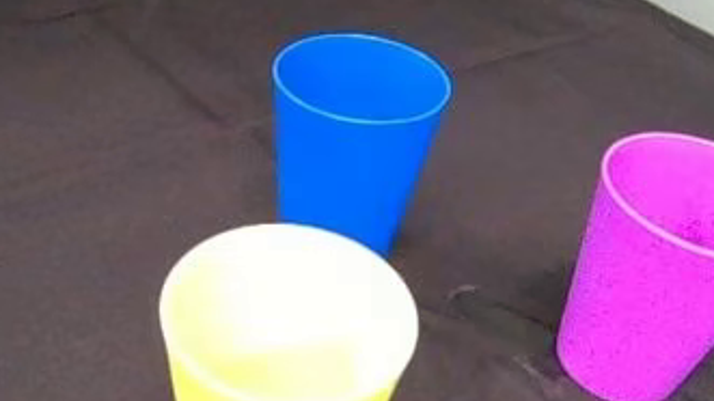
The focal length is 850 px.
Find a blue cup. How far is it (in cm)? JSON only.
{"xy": [361, 98], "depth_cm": 33.9}
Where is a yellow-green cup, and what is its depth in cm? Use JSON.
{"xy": [290, 324], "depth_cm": 24.0}
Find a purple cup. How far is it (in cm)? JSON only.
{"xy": [658, 281], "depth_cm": 25.7}
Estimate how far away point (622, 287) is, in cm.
26.9
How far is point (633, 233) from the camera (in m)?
0.255
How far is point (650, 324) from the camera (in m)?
0.270
